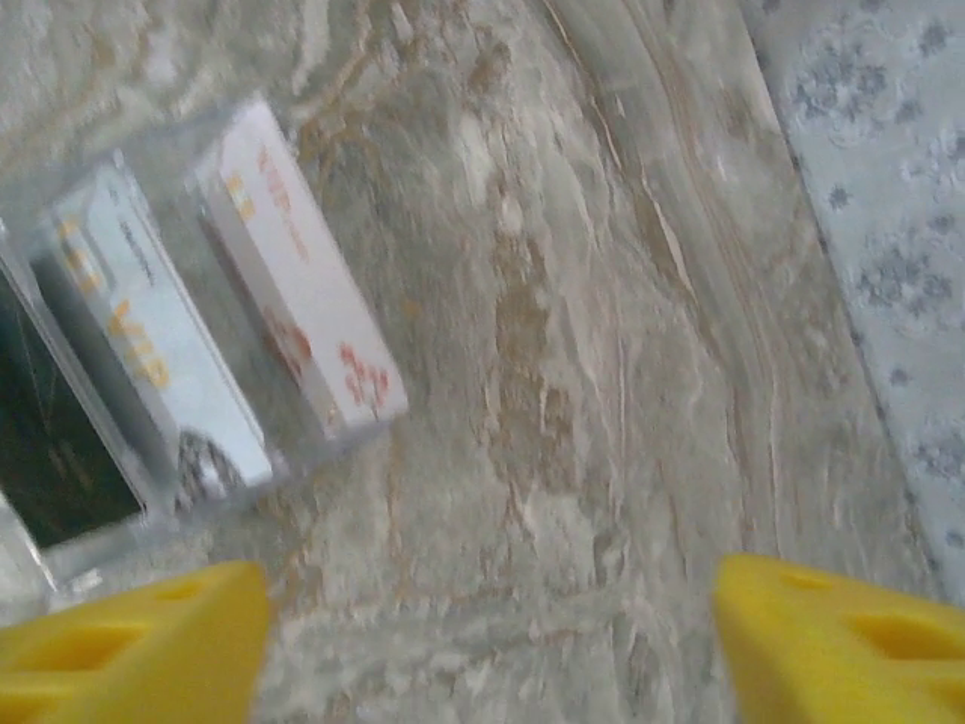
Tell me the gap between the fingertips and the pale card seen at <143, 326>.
Approximately 13.0 cm
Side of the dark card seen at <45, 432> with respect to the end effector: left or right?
Left
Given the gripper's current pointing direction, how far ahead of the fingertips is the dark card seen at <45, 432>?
Approximately 7.4 cm
